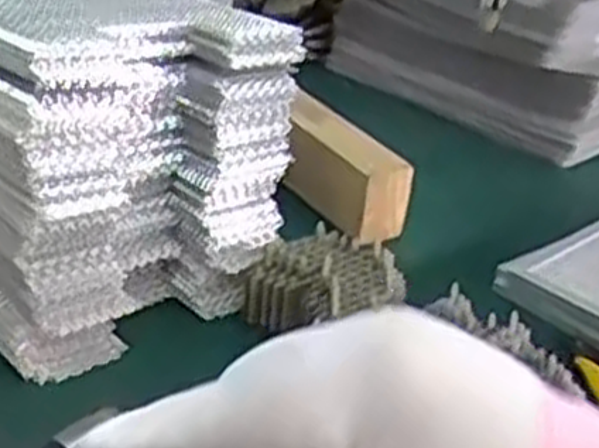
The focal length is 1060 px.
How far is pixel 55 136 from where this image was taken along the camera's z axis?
610mm

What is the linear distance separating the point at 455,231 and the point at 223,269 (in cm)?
54.9

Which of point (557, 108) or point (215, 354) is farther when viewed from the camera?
point (557, 108)

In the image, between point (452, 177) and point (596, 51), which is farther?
point (452, 177)

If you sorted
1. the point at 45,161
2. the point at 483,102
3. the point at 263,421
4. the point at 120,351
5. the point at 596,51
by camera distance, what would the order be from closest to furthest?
1. the point at 263,421
2. the point at 45,161
3. the point at 120,351
4. the point at 596,51
5. the point at 483,102

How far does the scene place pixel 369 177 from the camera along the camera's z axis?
32.98 inches

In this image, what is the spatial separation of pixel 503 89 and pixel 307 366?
2.848ft

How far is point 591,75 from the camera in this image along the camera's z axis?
1.00 metres

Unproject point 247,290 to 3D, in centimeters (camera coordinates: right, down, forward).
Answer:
(-3.6, 4.6, 73.6)

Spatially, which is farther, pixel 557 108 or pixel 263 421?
pixel 557 108

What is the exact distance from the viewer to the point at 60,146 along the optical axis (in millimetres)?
614

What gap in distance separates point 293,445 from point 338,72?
0.99 metres

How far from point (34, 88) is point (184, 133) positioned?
0.13 m

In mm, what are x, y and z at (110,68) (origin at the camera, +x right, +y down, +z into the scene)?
(-111, -92, 627)

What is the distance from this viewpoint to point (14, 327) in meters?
0.66

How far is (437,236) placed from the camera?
49.26 inches

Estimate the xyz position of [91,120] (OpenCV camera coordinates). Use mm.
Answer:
(-122, -61, 624)

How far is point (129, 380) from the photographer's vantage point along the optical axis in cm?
67.7

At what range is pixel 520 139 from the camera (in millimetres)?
1082

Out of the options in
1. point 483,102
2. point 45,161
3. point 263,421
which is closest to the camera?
point 263,421

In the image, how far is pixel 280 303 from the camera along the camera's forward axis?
0.72 metres

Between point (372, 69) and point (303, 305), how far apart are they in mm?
532

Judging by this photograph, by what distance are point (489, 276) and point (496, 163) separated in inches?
13.16
